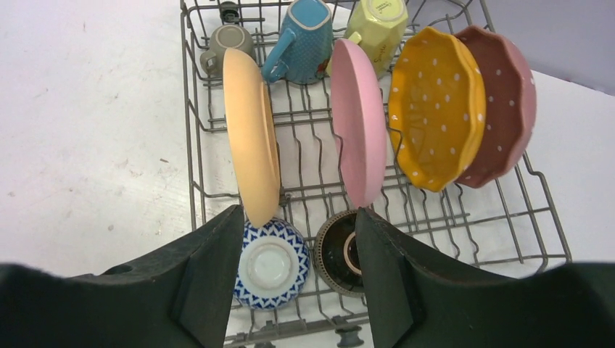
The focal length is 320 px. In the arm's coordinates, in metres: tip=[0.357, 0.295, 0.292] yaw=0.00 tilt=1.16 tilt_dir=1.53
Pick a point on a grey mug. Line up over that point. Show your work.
Grey mug: at (231, 36)
Spot straight below the gripper: (283, 243)
Error right in the image ≈ -0.077 m
Error up in the image ≈ 0.278 m
Image right, in the arm's axes = (cos(yaw), sin(yaw)) = (cos(0.00), sin(0.00)) = (1.000, 0.000)
Image up, in the arm's axes = (-sin(yaw), cos(yaw)) = (0.000, 1.000)
Move = error right · image right + error up · image up = -0.077 · (1.000, 0.000) + 0.278 · (0.000, 1.000) = (-0.077, 0.278) m
Goal = tip + move = (0.357, 0.295) + (-0.077, 0.278) = (0.280, 0.573) m
Distance to move = √((-0.077)² + 0.278²) = 0.288 m
Lined up already (within 0.02 m)? 0.288 ≥ 0.02, so no
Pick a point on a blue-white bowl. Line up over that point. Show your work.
Blue-white bowl: at (274, 261)
Spot straight below the gripper: (283, 243)
Error right in the image ≈ -0.010 m
Error up in the image ≈ -0.020 m
Image right, in the arm's axes = (cos(yaw), sin(yaw)) = (cos(0.00), sin(0.00)) = (1.000, 0.000)
Image up, in the arm's axes = (-sin(yaw), cos(yaw)) = (0.000, 1.000)
Move = error right · image right + error up · image up = -0.010 · (1.000, 0.000) + (-0.020) · (0.000, 1.000) = (-0.010, -0.020) m
Goal = tip + move = (0.357, 0.295) + (-0.010, -0.020) = (0.347, 0.275) m
Distance to move = √((-0.010)² + (-0.020)²) = 0.022 m
Lined up already (within 0.02 m)? 0.022 ≥ 0.02, so no
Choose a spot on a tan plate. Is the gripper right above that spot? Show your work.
Tan plate: at (246, 94)
Spot straight below the gripper: (283, 243)
Error right in the image ≈ -0.038 m
Error up in the image ≈ 0.120 m
Image right, in the arm's axes = (cos(yaw), sin(yaw)) = (cos(0.00), sin(0.00)) = (1.000, 0.000)
Image up, in the arm's axes = (-sin(yaw), cos(yaw)) = (0.000, 1.000)
Move = error right · image right + error up · image up = -0.038 · (1.000, 0.000) + 0.120 · (0.000, 1.000) = (-0.038, 0.120) m
Goal = tip + move = (0.357, 0.295) + (-0.038, 0.120) = (0.319, 0.415) m
Distance to move = √((-0.038)² + 0.120²) = 0.126 m
Lined up (within 0.02 m)? 0.126 ≥ 0.02, so no
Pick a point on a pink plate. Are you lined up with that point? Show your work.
Pink plate: at (357, 109)
Spot straight below the gripper: (283, 243)
Error right in the image ≈ 0.063 m
Error up in the image ≈ 0.114 m
Image right, in the arm's axes = (cos(yaw), sin(yaw)) = (cos(0.00), sin(0.00)) = (1.000, 0.000)
Image up, in the arm's axes = (-sin(yaw), cos(yaw)) = (0.000, 1.000)
Move = error right · image right + error up · image up = 0.063 · (1.000, 0.000) + 0.114 · (0.000, 1.000) = (0.063, 0.114) m
Goal = tip + move = (0.357, 0.295) + (0.063, 0.114) = (0.420, 0.409) m
Distance to move = √(0.063² + 0.114²) = 0.130 m
Lined up (within 0.02 m)? 0.130 ≥ 0.02, so no
